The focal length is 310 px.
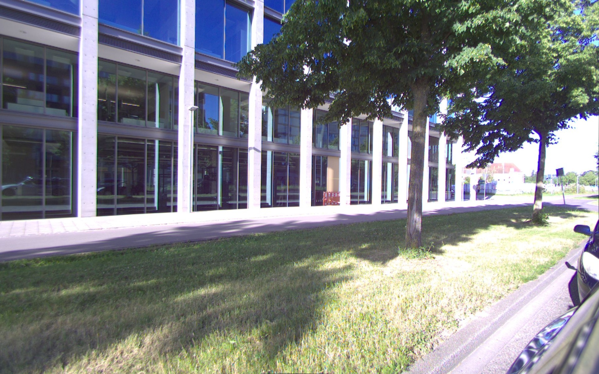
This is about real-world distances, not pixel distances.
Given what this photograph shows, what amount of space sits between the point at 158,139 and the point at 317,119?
1106cm

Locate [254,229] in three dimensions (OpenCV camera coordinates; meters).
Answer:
(-1.29, 1.41, 9.81)

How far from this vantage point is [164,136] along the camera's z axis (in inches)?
596

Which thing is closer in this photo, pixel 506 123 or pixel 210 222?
pixel 210 222

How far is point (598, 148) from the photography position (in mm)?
39284

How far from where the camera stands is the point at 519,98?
11.4 metres

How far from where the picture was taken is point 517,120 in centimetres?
1230

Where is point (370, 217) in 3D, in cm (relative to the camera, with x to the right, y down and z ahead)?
(335, 147, 1381)

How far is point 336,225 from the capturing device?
11.4 meters

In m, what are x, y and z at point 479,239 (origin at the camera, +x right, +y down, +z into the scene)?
(4.86, 1.42, 8.18)

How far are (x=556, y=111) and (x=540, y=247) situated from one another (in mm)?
8054

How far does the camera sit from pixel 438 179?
112 ft

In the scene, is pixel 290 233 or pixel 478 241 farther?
pixel 290 233

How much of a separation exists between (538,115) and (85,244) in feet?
57.5

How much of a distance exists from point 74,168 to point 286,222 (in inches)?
364

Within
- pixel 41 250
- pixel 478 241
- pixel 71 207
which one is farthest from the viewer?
pixel 71 207

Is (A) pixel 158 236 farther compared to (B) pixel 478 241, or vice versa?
(A) pixel 158 236

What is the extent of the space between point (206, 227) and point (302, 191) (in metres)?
9.63

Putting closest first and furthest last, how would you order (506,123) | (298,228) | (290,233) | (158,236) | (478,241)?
(478,241)
(158,236)
(290,233)
(298,228)
(506,123)

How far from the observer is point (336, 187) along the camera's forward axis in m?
23.4

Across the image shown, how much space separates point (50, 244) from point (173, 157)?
8801 millimetres

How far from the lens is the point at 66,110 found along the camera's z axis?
12752mm

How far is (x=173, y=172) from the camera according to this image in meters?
15.6
